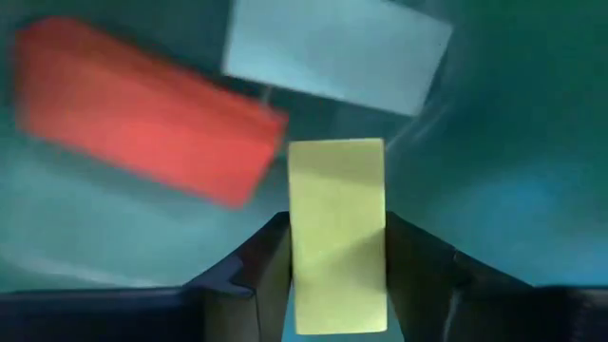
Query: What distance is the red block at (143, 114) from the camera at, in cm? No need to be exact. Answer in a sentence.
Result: In camera coordinates, the red block at (143, 114) has a depth of 8 cm.
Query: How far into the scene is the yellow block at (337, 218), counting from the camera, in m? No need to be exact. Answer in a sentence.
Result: Looking through the camera, the yellow block at (337, 218) is about 0.10 m away.
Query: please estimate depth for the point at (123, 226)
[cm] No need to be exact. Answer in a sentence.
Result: The range from the camera to the point at (123, 226) is 13 cm.
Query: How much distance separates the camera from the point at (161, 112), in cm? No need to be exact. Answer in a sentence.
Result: Seen from the camera, the point at (161, 112) lies at a depth of 9 cm.
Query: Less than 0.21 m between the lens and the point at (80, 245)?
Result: Yes.
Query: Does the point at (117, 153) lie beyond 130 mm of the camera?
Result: No.
